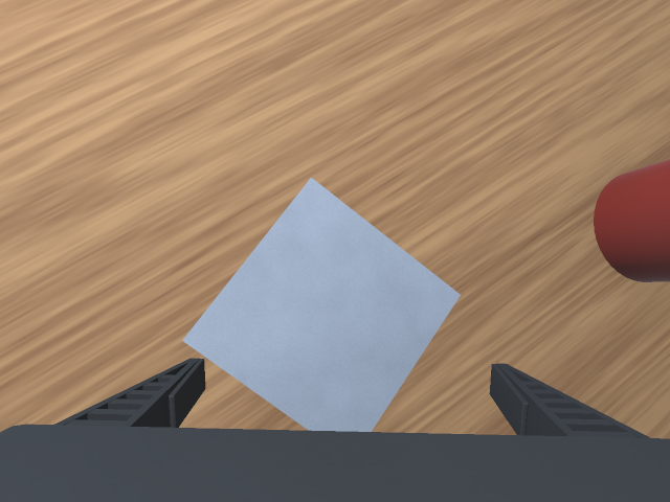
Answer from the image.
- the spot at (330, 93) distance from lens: 21.4 centimeters
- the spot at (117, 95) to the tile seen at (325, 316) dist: 14.3 centimeters
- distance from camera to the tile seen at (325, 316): 19.8 centimeters
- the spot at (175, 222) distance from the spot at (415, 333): 12.8 centimeters
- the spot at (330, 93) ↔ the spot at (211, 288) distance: 11.6 centimeters
